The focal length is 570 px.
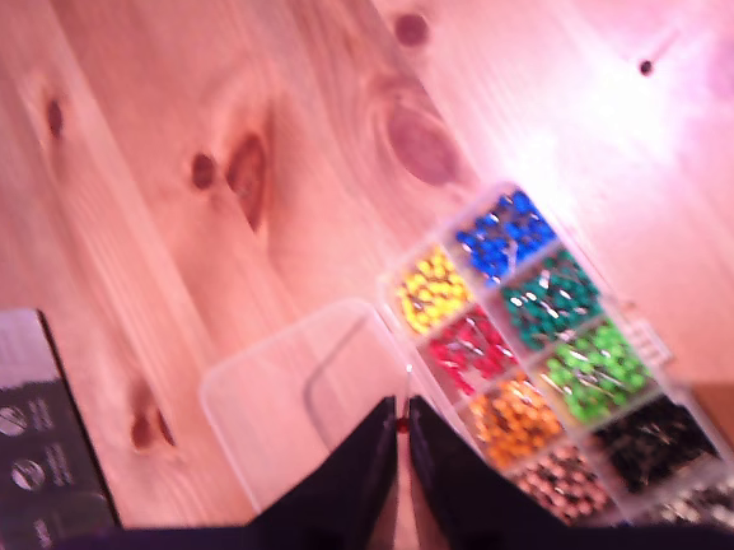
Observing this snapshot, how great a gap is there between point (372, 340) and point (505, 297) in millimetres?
58

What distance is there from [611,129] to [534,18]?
0.145 ft

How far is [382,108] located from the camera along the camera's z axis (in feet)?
0.702

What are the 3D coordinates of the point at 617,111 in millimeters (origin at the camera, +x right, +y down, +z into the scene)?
(76, -50, 176)

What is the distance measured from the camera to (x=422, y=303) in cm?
19.9

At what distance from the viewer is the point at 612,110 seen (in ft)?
0.578

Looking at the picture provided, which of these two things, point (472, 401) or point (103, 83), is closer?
point (472, 401)

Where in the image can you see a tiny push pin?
(402,423)

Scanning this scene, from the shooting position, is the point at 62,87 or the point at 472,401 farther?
the point at 62,87

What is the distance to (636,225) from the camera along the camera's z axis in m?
0.174

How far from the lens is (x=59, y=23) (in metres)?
0.300

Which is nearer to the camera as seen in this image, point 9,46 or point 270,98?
point 270,98

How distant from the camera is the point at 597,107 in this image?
7.01 inches

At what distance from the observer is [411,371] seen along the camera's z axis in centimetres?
19.7

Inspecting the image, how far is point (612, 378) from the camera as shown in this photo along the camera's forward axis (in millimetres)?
168

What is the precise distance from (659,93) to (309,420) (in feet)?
0.556

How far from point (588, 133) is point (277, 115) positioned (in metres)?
0.121

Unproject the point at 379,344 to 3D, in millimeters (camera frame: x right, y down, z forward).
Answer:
(5, 26, 217)
